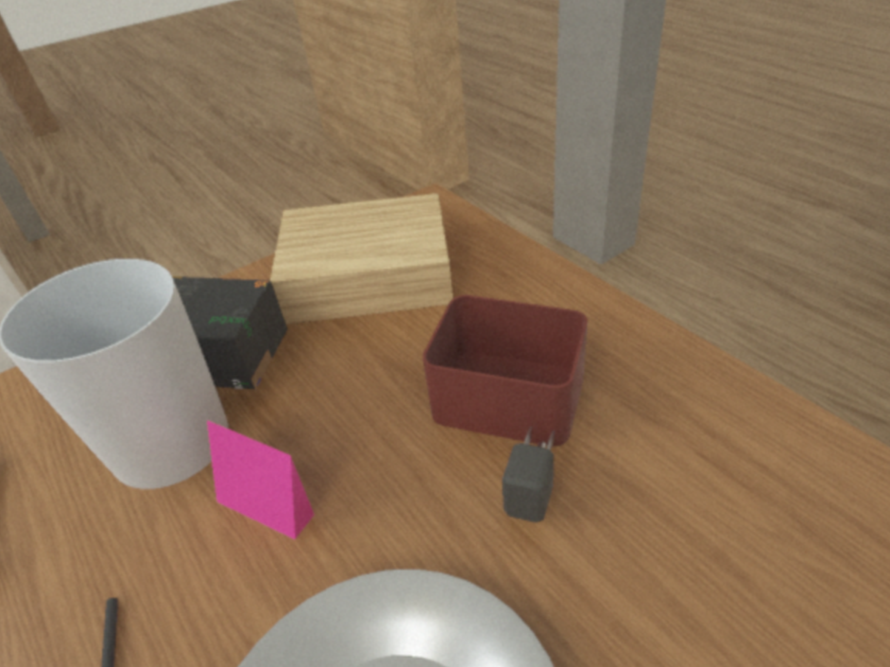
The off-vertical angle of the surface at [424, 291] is 0 deg.
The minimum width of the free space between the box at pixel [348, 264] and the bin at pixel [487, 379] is 5.4 centimetres.
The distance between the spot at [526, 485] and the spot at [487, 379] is 6.4 centimetres.
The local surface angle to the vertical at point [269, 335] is 0 deg.
